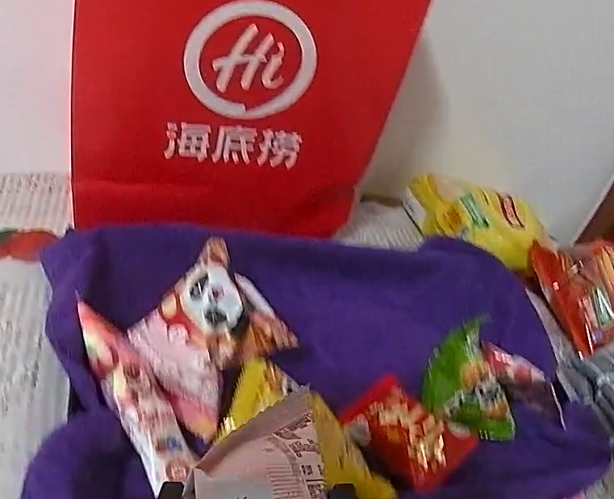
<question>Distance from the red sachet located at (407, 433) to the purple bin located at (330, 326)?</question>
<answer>0.108 m.</answer>
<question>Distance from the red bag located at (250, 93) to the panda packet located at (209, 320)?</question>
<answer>0.160 m.</answer>
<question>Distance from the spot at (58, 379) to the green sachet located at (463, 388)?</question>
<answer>0.239 m.</answer>
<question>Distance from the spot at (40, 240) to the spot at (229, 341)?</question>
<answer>0.198 m.</answer>
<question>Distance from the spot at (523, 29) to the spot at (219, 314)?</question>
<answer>0.439 m.</answer>
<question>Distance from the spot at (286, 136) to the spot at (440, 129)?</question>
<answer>0.239 m.</answer>
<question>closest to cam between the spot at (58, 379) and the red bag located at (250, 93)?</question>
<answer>The spot at (58, 379).</answer>
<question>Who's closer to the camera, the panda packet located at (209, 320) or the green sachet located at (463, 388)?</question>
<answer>The panda packet.</answer>
